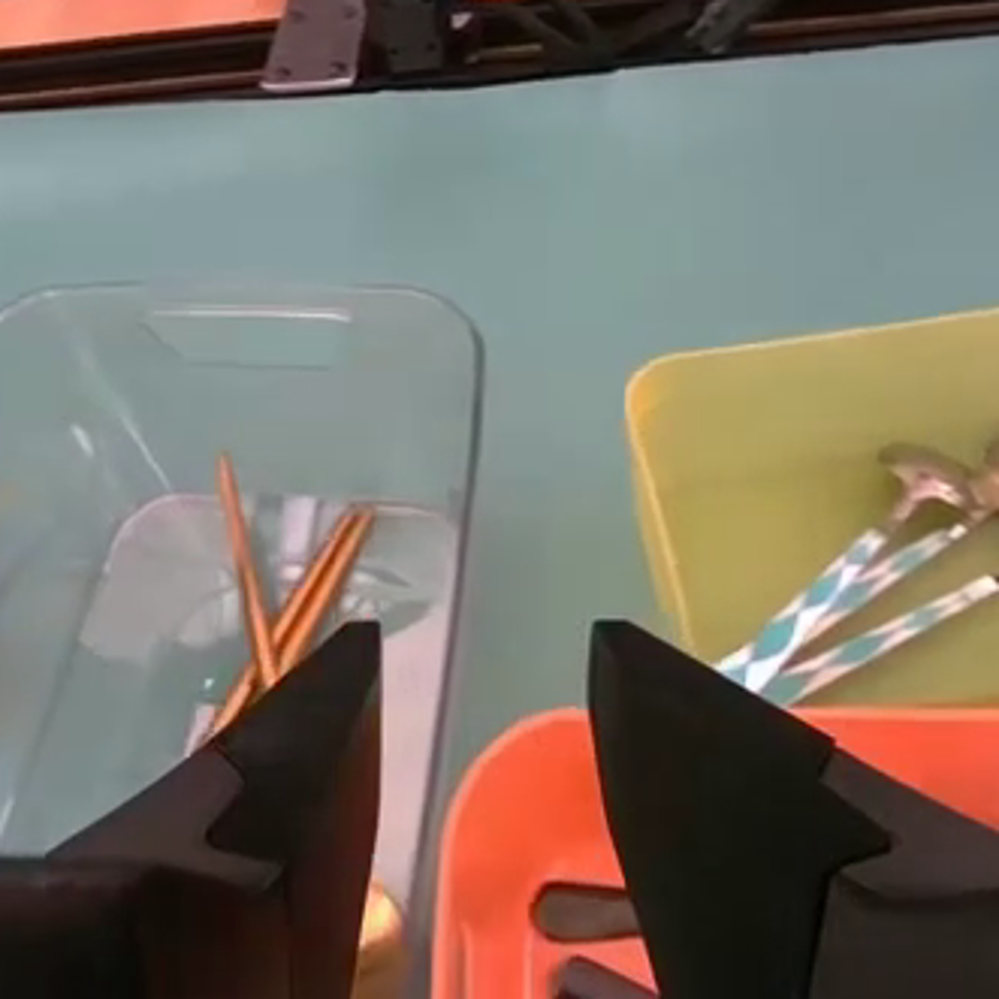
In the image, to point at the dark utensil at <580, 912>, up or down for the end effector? down
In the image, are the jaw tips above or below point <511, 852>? above
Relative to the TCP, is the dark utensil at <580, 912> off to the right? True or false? true
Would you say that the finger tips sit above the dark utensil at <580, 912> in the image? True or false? true
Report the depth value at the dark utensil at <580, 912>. 28.6 centimeters
